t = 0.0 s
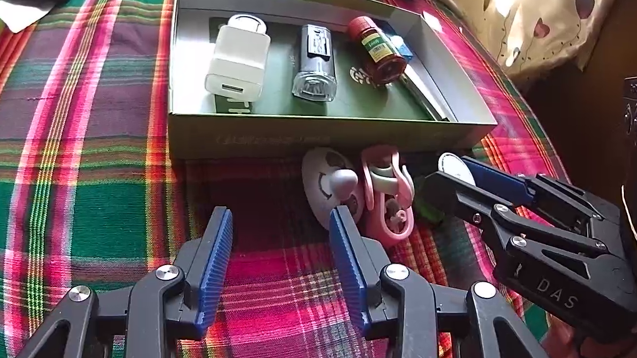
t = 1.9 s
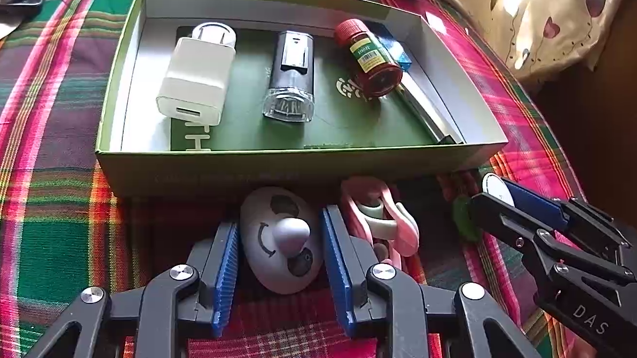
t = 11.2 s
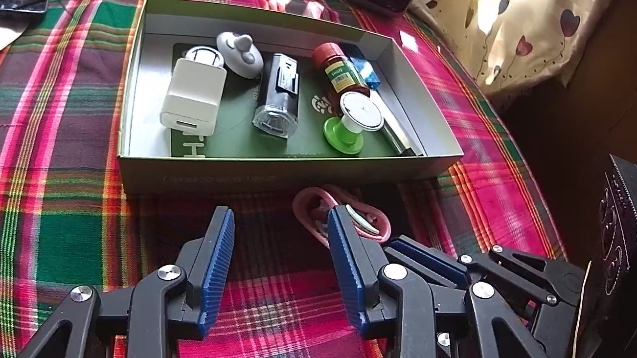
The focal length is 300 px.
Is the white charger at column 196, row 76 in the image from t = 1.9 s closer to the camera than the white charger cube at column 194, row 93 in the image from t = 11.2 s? yes
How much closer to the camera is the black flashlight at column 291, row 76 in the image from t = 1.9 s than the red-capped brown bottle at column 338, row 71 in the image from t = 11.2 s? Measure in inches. 2.5 inches
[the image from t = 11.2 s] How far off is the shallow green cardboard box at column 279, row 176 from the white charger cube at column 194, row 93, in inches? 2.7 inches
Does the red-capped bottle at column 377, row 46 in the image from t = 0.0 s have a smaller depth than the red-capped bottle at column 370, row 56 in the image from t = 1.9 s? no
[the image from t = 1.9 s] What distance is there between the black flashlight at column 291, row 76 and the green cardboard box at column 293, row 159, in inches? 2.4 inches
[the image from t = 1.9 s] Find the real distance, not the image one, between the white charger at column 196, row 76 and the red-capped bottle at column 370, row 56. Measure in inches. 4.4 inches
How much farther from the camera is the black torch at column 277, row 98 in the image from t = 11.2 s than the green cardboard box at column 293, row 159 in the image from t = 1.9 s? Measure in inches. 2.9 inches
